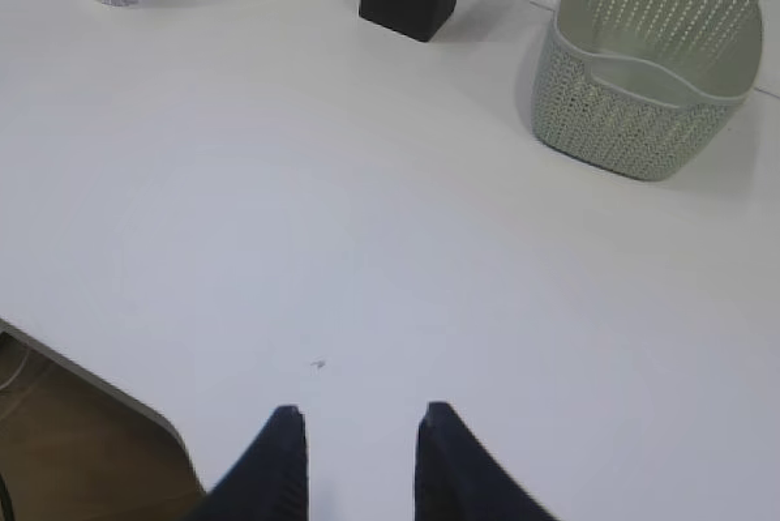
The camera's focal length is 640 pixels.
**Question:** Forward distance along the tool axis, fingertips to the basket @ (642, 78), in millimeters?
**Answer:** 363 millimeters

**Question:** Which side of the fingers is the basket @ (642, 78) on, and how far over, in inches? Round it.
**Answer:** 8 inches right

